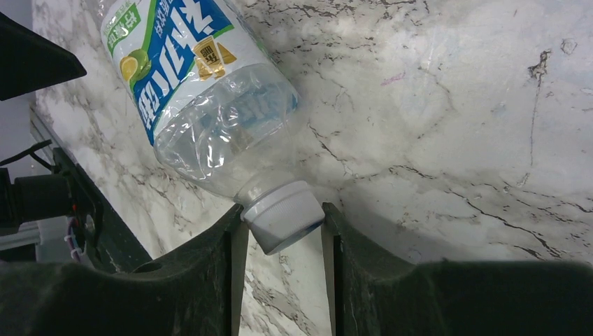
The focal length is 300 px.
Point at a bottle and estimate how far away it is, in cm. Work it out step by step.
Location: (215, 97)
Edge pixels: (149, 141), (284, 77)
Size in the image = √((284 - 149)² + (141 - 77)²) = 149 px
Physical size ≈ 6.0 cm
Distance = focal length × physical size / size in the image = 300 × 6.0 / 149 = 12.1 cm
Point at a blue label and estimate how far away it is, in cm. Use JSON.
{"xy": [188, 20], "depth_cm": 11.9}
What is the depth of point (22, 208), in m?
0.389
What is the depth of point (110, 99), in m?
0.330
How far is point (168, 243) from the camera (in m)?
0.280
